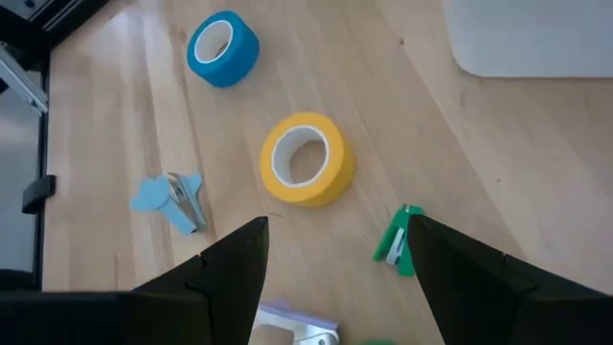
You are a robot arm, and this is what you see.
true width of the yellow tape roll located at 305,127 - 61 millimeters
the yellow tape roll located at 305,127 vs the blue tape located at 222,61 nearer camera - The yellow tape roll
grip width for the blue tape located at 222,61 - 59 millimeters
